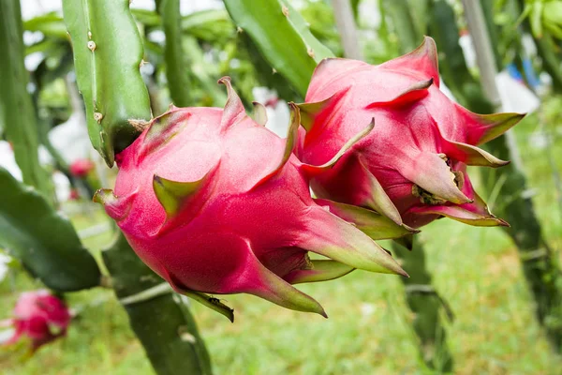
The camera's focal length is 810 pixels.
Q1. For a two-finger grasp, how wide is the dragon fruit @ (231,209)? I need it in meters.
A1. 0.105 m.

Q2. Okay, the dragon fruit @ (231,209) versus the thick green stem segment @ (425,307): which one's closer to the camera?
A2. The dragon fruit.

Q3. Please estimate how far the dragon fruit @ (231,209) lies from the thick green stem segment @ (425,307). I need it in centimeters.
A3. 37.0 cm.

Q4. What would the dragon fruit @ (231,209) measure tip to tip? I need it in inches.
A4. 5.9 in.

